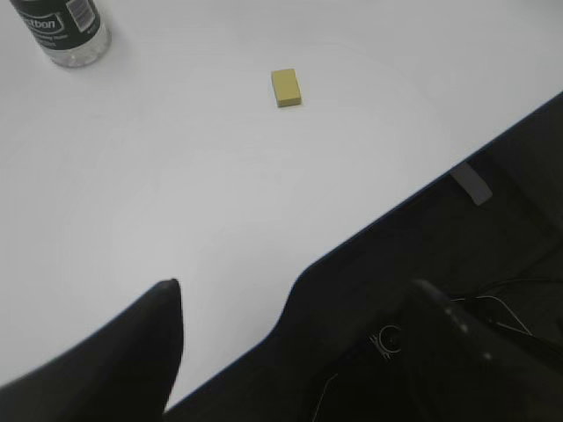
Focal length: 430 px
Which object has the greater depth, the point at (383, 21) or the point at (274, 305)? My answer is the point at (383, 21).
In terms of distance from the camera, by what margin does the point at (487, 158) exceed the desk at pixel (177, 177)? No need to be exact. Depth difference is 77 cm.
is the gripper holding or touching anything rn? Nothing that I can see
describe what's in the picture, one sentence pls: A view down onto a white tabletop with a small yellow block on it, a labeled container partly in view at the top left, dark blurry gripper fingers at the bottom, and a dark area with cables beyond the table edge.
Measure how far the desk at pixel (177, 177) and the point at (190, 109) are from each other. No need to be exact. It comes to 7 cm.
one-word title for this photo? Tabletop
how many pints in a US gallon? 8 pints
Distance, the point at (274, 305) to the point at (68, 127)? No need to be exact. That's roughly 23 cm.
